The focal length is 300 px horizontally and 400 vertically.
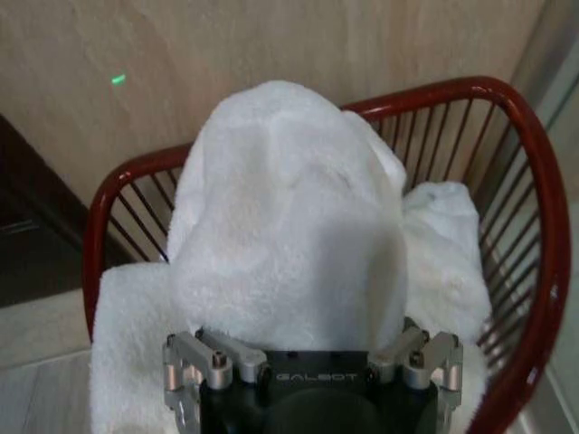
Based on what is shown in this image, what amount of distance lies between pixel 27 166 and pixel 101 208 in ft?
0.28

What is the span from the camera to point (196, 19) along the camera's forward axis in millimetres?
233

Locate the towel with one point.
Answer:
(289,218)

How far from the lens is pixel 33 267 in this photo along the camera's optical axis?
1.893 feet

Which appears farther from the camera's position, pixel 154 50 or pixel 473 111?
pixel 473 111

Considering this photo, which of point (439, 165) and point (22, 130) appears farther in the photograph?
point (439, 165)

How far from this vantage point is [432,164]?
337mm

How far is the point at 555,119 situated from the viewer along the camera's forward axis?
0.890 ft

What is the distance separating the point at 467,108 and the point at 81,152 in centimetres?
39.0

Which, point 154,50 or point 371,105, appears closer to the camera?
point 154,50

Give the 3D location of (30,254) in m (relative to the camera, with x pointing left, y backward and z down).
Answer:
(0.499, -0.550, 0.047)

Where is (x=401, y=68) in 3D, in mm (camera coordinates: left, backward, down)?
(-108, -289, -115)

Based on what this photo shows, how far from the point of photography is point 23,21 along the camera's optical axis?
21.7 centimetres

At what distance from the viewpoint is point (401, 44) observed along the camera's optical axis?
0.27m

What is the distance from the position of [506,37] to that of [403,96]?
104 millimetres

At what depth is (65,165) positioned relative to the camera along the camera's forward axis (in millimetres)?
302

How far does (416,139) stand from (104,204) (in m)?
0.33

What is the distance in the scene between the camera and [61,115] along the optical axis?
0.27 m
